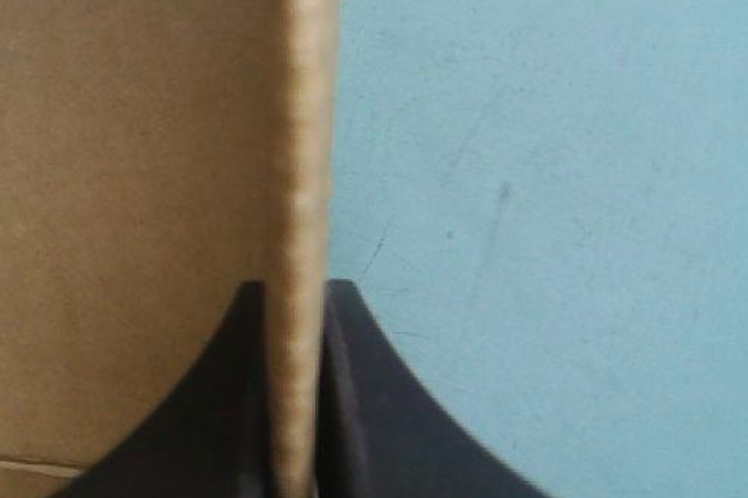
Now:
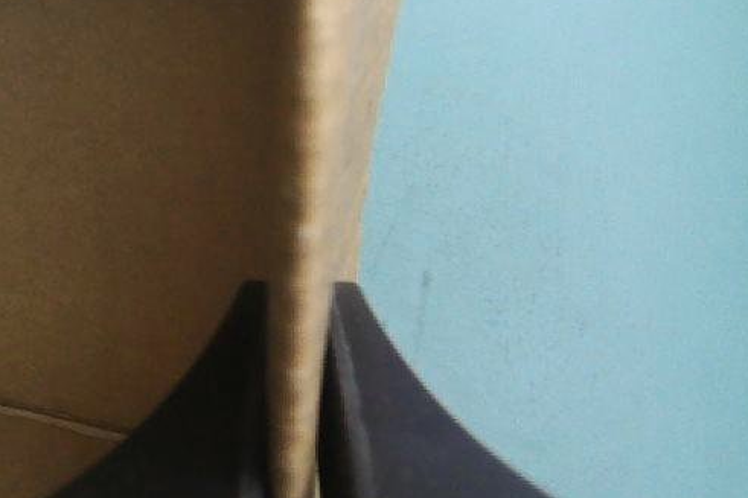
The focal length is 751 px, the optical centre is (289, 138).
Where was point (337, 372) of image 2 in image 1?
on the gripper
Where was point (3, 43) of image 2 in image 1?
out of view
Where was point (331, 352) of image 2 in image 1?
on the gripper
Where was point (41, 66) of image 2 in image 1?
out of view
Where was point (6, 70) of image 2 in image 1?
out of view
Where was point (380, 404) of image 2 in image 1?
on the gripper
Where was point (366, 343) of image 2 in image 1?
on the gripper
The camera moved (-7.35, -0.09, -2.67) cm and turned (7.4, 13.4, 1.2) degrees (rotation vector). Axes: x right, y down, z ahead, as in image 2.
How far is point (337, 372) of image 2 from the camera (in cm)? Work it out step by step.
Same point in image 1: it moves with the camera, so can't triangulate
Depth by eye ≈ 9.1 cm
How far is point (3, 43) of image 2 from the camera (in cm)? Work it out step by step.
Same point in image 1: out of view, so can't triangulate
Depth by eye ≈ 17.6 cm
